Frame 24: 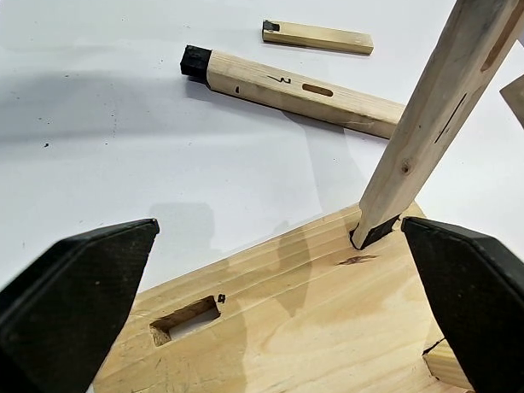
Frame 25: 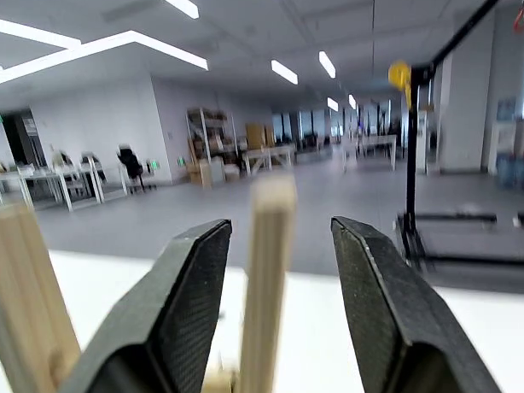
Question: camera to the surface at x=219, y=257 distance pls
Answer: Judging by eye, the surface at x=219, y=257 is 3.4 inches from the camera.

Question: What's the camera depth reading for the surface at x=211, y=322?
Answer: The depth of the surface at x=211, y=322 is 3.0 inches.

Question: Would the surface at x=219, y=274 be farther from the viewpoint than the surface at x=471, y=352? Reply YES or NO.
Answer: YES

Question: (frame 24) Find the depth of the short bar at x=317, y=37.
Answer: Seen from the camera, the short bar at x=317, y=37 lies at a depth of 12.2 inches.

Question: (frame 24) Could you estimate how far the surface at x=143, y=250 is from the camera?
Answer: From the lens, the surface at x=143, y=250 is about 3.5 inches away.

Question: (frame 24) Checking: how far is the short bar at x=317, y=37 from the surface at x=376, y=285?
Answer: Measured in 3D, the distance from the short bar at x=317, y=37 to the surface at x=376, y=285 is 11.1 inches.

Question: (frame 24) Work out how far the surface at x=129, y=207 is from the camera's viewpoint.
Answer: The camera depth at the surface at x=129, y=207 is 8.0 inches.

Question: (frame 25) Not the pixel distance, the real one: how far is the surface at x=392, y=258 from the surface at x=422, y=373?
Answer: The actual distance between the surface at x=392, y=258 and the surface at x=422, y=373 is close to 1.0 inches.

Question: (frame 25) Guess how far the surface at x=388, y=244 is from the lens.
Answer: From where the picture was taken, the surface at x=388, y=244 is about 2.8 inches away.

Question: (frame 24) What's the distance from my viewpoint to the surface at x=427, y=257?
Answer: The surface at x=427, y=257 sits 3.1 inches from the camera.

